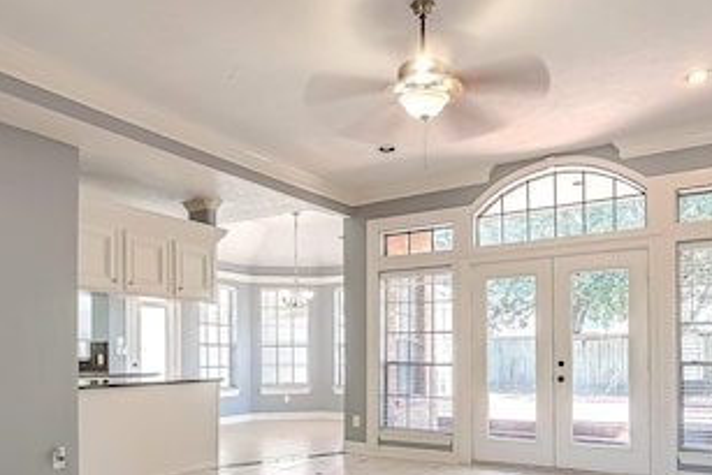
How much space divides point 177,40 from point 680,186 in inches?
171

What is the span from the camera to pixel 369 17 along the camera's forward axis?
361 cm

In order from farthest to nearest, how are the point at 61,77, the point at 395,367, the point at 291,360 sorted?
the point at 291,360 → the point at 395,367 → the point at 61,77

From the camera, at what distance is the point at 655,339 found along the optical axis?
5.49 meters

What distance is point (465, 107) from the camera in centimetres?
483

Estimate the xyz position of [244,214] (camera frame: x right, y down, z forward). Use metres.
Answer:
(-1.40, -0.25, 7.67)

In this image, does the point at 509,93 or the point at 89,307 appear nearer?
the point at 509,93

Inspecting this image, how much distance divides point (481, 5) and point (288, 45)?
1161 mm

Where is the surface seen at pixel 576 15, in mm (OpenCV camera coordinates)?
(1221, -1218, 3666)

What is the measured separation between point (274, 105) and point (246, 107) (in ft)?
0.73

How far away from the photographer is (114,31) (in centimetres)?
372

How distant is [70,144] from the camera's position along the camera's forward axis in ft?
16.1

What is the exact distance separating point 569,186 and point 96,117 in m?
4.31

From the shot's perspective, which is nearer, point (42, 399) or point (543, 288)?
point (42, 399)

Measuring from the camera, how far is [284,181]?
6.43 metres

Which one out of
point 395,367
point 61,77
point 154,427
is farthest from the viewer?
point 395,367

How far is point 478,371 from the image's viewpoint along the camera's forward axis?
6364mm

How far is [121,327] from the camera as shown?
8.50 m

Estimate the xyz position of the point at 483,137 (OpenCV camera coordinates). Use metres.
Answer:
(1.12, -0.86, 5.70)

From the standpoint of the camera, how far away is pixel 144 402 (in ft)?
18.0

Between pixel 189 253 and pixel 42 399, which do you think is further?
pixel 189 253

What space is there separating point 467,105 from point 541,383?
2.89 m

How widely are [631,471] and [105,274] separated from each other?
5.03 m
